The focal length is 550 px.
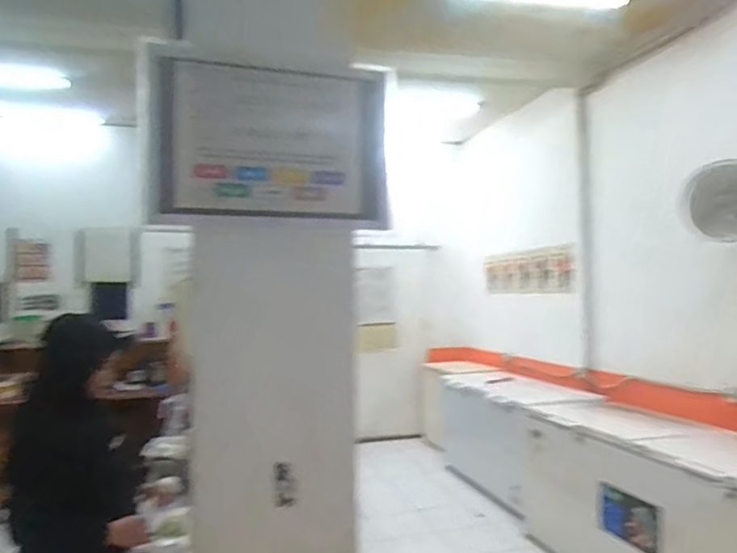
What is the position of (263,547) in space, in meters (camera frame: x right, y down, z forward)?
(-0.126, 0.328, 0.667)

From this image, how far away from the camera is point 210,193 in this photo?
2.164 ft

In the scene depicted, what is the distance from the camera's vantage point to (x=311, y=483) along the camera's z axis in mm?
676

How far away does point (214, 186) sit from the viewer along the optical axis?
664mm

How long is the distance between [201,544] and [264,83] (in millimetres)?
557

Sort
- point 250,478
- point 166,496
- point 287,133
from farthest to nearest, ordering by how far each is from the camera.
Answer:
point 166,496
point 287,133
point 250,478

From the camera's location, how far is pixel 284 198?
705 millimetres

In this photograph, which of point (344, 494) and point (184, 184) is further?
point (344, 494)

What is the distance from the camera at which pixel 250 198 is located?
27.23 inches

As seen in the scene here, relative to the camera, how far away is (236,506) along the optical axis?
64.2 cm

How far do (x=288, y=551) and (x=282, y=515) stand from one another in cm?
4.9

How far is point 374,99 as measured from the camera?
732 millimetres

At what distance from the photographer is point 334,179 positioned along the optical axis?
28.54 inches

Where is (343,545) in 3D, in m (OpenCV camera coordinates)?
(-0.033, 0.346, 0.711)

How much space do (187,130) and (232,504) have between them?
43.8 cm

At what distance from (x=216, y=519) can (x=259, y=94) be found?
510mm

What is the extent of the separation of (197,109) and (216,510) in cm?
46.9

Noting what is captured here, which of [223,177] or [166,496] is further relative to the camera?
[166,496]

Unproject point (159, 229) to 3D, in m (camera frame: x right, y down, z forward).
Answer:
(-0.239, -0.054, 0.632)

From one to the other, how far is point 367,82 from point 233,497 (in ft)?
1.77

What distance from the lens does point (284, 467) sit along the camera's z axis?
657 mm

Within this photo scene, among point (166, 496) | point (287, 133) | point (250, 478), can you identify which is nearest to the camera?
point (250, 478)

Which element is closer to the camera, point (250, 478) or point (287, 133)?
point (250, 478)
